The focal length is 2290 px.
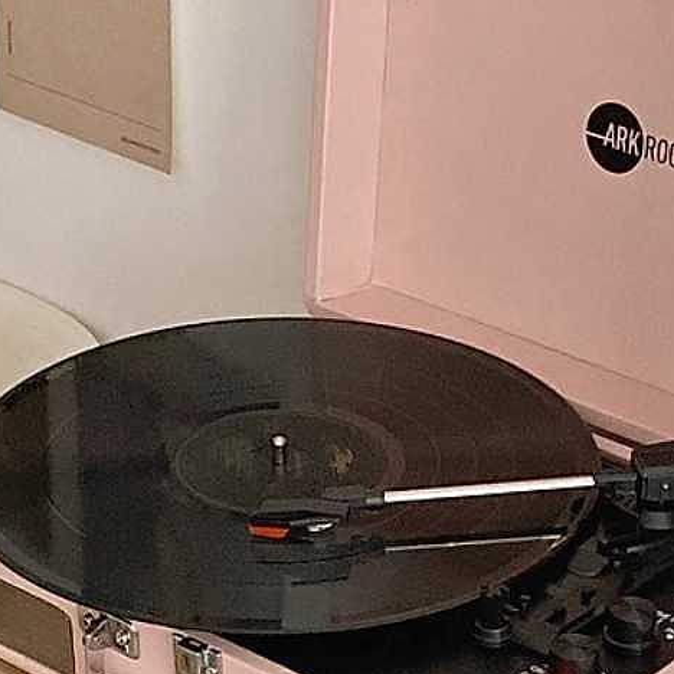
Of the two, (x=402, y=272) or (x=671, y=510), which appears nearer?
(x=671, y=510)

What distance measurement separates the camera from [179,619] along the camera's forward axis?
1.16m

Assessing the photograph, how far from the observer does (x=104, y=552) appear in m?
1.22

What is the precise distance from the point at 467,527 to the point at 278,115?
0.50 metres

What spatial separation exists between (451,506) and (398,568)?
7 centimetres

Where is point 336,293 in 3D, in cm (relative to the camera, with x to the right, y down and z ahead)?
(0, -3, 155)

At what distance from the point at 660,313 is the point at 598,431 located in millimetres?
83

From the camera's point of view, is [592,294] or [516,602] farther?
[592,294]

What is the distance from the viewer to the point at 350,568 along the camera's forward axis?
120 cm

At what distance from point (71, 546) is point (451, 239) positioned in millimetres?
405

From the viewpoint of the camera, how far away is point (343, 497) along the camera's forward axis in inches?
49.0

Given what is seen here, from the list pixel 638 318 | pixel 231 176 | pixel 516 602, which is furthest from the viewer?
pixel 231 176

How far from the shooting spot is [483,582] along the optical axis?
3.89ft

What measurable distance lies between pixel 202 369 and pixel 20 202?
52cm

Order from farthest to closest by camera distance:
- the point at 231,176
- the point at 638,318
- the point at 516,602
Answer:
the point at 231,176, the point at 638,318, the point at 516,602

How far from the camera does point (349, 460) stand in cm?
130

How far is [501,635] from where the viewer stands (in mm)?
1185

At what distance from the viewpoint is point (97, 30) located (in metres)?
1.73

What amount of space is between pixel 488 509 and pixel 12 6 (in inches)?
28.4

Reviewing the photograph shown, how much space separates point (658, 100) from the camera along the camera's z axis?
1.38 m

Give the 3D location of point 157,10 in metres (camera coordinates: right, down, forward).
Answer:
(-0.13, -0.24, 1.68)

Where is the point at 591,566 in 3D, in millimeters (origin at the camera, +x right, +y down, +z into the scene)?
(138, 125, 1239)
